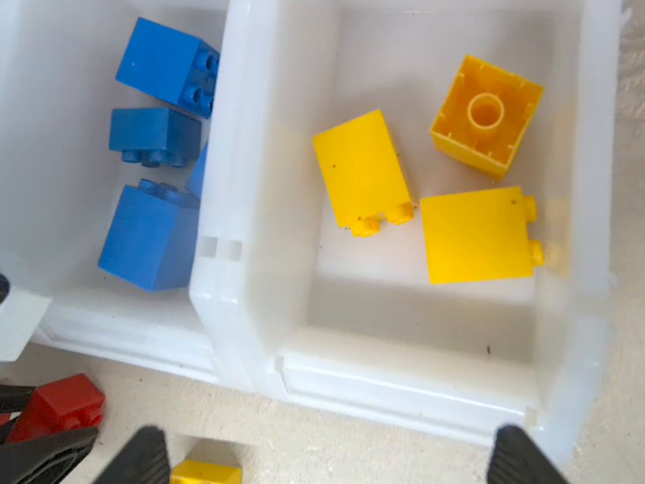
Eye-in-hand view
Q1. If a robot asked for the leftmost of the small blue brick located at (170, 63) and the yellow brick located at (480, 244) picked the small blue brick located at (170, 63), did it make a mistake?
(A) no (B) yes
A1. A

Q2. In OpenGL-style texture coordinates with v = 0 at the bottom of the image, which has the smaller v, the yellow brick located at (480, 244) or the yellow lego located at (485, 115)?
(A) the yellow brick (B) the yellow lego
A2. A

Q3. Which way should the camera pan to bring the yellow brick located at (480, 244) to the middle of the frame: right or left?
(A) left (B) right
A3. B

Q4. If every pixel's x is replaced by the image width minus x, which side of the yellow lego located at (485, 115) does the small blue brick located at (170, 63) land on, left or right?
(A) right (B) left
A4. A

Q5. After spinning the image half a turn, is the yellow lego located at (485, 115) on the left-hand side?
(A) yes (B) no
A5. A

